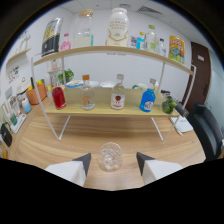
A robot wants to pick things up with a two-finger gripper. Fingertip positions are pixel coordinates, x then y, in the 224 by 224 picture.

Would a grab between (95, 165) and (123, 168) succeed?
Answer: No

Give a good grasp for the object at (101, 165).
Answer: [[96, 156], [125, 159]]

